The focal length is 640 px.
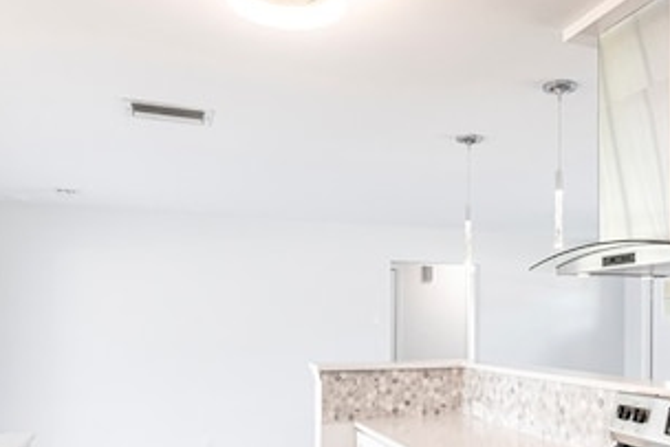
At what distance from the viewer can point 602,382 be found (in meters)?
2.28

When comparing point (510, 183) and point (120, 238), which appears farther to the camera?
point (120, 238)

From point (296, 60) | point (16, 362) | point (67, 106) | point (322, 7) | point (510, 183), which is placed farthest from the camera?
point (16, 362)

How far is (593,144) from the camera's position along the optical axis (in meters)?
3.27

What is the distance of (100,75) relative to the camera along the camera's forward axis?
2.73 m

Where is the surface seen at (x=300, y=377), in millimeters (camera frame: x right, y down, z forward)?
(-284, 1425, 5845)

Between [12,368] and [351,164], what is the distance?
10.8 ft

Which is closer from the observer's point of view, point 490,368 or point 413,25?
point 413,25

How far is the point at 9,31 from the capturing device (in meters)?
2.37

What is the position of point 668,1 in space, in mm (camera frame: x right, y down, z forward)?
(938, -618, 1759)

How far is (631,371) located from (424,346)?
2560 mm

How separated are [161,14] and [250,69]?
0.46 m

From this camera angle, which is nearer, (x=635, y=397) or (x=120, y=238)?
(x=635, y=397)

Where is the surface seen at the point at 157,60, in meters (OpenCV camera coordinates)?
(-0.60, -0.56, 2.54)

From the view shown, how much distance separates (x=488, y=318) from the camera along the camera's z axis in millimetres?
6513

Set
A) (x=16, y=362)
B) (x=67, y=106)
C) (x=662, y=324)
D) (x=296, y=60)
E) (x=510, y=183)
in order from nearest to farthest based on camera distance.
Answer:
1. (x=296, y=60)
2. (x=67, y=106)
3. (x=510, y=183)
4. (x=16, y=362)
5. (x=662, y=324)

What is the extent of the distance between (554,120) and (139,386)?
4.14 m

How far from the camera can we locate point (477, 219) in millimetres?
5860

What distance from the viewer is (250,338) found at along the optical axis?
5805 mm

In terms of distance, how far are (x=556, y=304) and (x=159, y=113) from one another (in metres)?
4.96

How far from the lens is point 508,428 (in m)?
2.85

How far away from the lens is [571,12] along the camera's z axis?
6.43 ft

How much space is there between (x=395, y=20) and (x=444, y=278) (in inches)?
183
